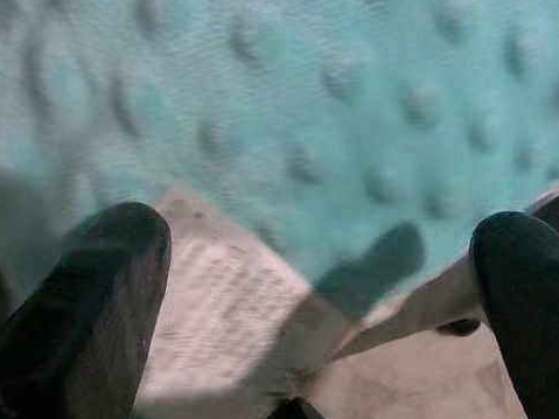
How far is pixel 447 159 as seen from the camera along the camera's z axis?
0.385ft

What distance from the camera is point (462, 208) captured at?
0.127 metres

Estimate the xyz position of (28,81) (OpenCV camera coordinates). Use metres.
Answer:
(-0.057, -0.029, 0.108)

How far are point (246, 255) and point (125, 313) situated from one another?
0.052 meters

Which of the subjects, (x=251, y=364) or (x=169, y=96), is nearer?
(x=169, y=96)

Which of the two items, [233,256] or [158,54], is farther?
[233,256]

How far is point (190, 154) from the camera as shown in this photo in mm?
110

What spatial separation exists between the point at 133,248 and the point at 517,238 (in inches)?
2.64

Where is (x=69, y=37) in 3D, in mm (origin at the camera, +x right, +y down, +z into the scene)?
(-45, -37, 103)

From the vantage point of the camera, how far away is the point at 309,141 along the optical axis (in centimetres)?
11.0

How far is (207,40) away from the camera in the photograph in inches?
3.92

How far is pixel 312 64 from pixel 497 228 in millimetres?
51

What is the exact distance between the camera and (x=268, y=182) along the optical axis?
114 millimetres

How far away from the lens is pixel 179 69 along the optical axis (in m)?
0.101

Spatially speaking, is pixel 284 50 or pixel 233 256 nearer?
pixel 284 50

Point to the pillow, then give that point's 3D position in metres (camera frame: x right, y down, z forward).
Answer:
[321, 72], at (0.009, -0.030, 0.103)

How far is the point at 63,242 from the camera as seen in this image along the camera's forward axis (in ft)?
0.401

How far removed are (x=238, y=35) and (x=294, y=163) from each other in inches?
1.23
